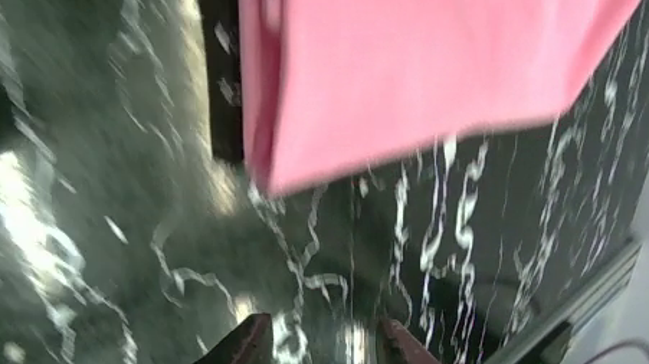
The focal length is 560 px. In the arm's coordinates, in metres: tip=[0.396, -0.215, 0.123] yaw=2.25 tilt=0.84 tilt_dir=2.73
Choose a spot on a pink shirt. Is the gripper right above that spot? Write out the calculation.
Pink shirt: pixel (445, 20)
Spot straight below the gripper: (124, 203)
Error right in the image: about 0.150 m
Error up in the image: about 0.059 m
Image right, in the arm's axes = (cos(yaw), sin(yaw)) = (cos(2.25), sin(2.25)) = (-0.628, 0.778)
Image up, in the arm's axes = (-sin(yaw), cos(yaw)) = (-0.778, -0.628)
Move = error right * image right + error up * image up = 0.150 * (-0.628, 0.778) + 0.059 * (-0.778, -0.628) = (-0.140, 0.080) m
Goal = tip + move = (0.396, -0.215) + (-0.140, 0.080) = (0.256, -0.135) m
Distance to move = sqrt((-0.140)^2 + 0.080^2) = 0.161 m
Lined up (within 0.02 m)? 0.161 >= 0.02, so no
